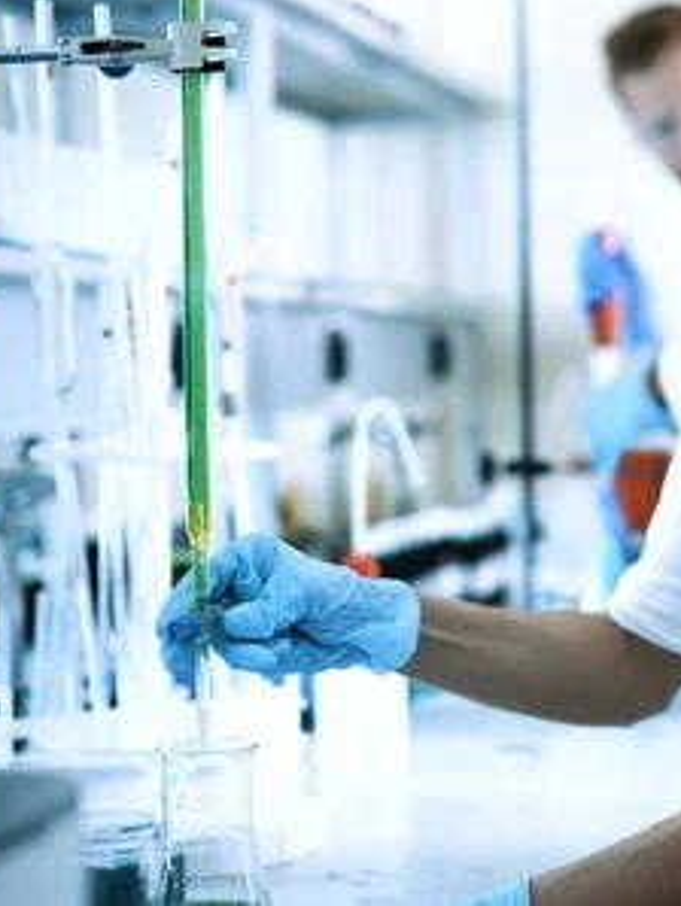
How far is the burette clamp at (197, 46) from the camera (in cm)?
94.7
